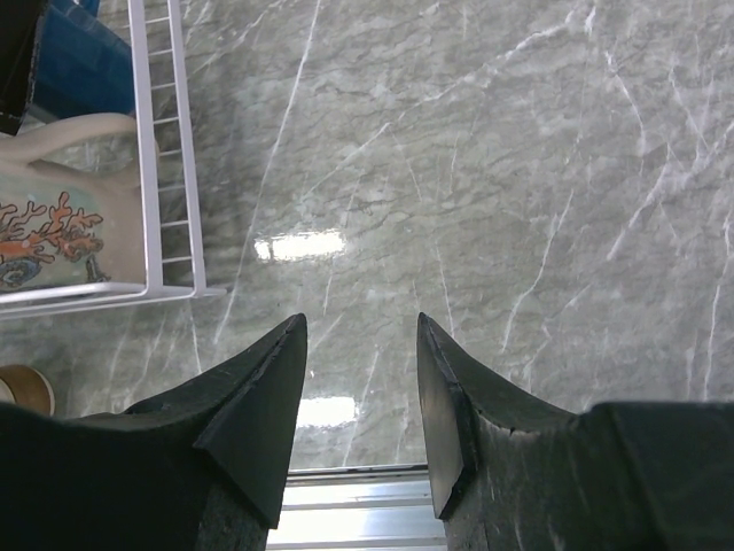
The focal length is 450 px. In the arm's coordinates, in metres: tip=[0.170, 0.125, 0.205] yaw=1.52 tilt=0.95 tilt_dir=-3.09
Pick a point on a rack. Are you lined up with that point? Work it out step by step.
Rack: at (116, 297)
Spot straight below the gripper: (409, 313)
Error right in the image ≈ -0.160 m
Error up in the image ≈ 0.011 m
Image right, in the arm's axes = (cos(yaw), sin(yaw)) = (cos(1.52), sin(1.52)) = (0.051, 0.999)
Image up, in the arm's axes = (-sin(yaw), cos(yaw)) = (-0.999, 0.051)
Move = error right × image right + error up × image up = -0.160 × (0.051, 0.999) + 0.011 × (-0.999, 0.051) = (-0.019, -0.159) m
New position = tip + move = (0.170, 0.125) + (-0.019, -0.159) = (0.151, -0.034) m
Length of the move = √((-0.019)² + (-0.159)²) = 0.160 m
Lined up (within 0.02 m)? 0.160 ≥ 0.02, so no
